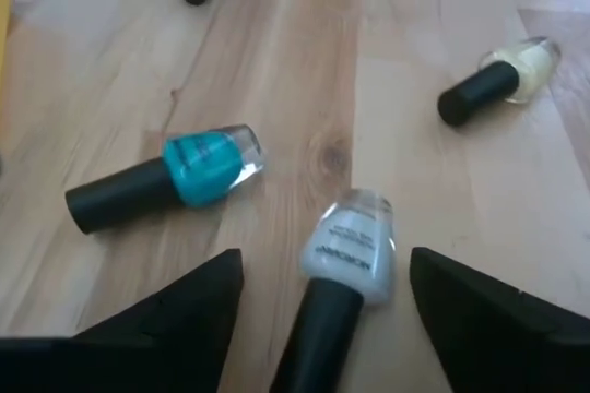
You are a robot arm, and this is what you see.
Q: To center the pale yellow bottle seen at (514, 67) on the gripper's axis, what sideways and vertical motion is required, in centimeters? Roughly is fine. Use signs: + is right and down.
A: (8, -6)
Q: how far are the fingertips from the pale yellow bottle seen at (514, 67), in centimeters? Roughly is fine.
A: 11
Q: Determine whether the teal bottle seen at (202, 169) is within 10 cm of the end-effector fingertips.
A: Yes
